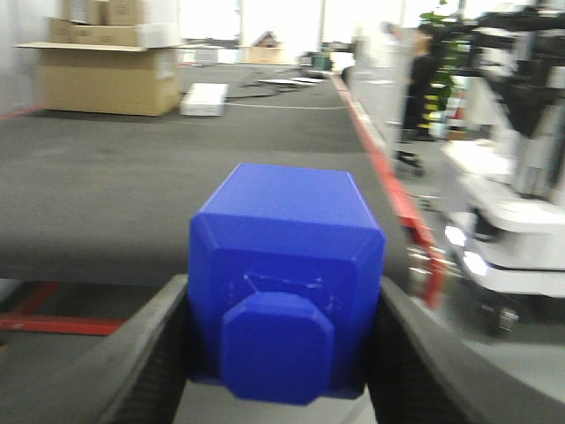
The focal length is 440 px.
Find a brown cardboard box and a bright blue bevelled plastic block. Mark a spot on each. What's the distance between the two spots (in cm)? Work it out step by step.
Brown cardboard box: pixel (128, 17), depth ≈ 158.4 cm
Bright blue bevelled plastic block: pixel (287, 240), depth ≈ 9.8 cm
Difference in the image plane ≈ 86.1 cm
Depth difference = 158.4 − 9.8 = 148.6 cm
Straight-line distance = √(difference in the image plane² + depth difference²) = √(86.1² + 148.6²) = 171.7 cm
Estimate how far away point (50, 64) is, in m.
1.59
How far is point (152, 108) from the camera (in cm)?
162.8
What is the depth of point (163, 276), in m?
0.73
